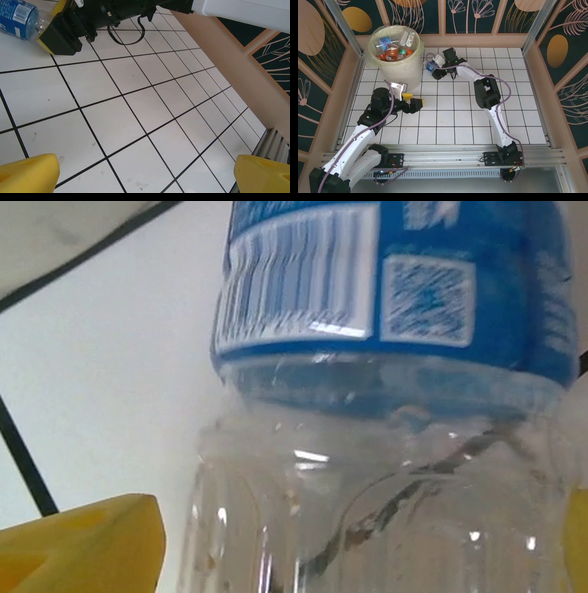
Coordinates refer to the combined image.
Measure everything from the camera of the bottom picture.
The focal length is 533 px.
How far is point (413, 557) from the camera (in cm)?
8.7
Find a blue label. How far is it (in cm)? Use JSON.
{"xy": [392, 266], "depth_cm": 7.1}
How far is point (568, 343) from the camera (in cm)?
8.2
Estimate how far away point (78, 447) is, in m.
0.127
